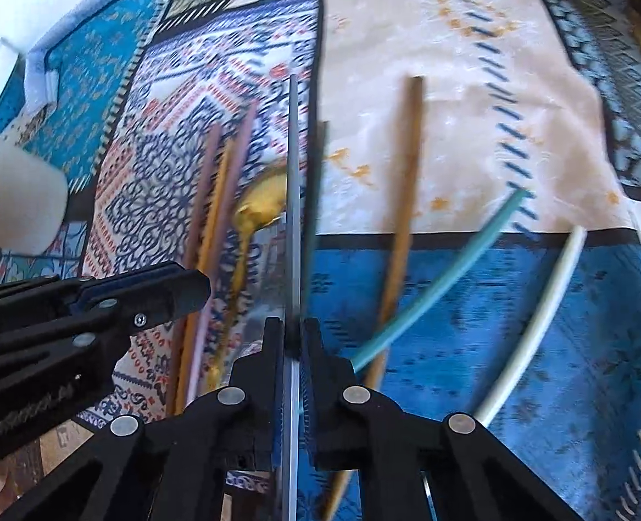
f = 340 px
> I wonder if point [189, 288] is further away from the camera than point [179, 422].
yes
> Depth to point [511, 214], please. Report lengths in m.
0.129
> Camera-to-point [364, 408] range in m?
0.076
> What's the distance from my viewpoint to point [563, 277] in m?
0.122
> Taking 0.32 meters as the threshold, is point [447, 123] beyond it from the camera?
no
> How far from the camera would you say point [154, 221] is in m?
0.189
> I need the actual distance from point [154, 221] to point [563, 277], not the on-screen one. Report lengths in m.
0.222
